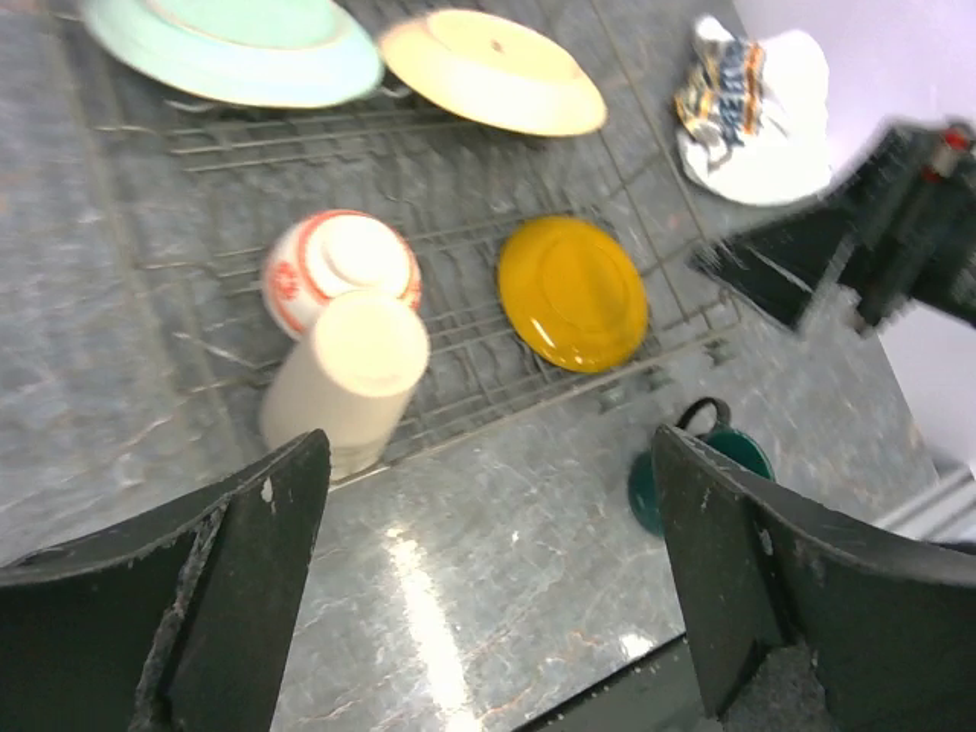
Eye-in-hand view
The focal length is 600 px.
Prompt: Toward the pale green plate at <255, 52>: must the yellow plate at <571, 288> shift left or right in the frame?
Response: left

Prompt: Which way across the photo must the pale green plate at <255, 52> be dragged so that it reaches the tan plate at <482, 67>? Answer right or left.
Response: right

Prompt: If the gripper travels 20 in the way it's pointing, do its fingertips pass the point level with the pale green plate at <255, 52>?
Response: Yep

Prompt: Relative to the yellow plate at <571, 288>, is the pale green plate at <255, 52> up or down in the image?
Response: up

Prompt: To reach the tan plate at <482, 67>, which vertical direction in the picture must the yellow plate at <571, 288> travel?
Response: up

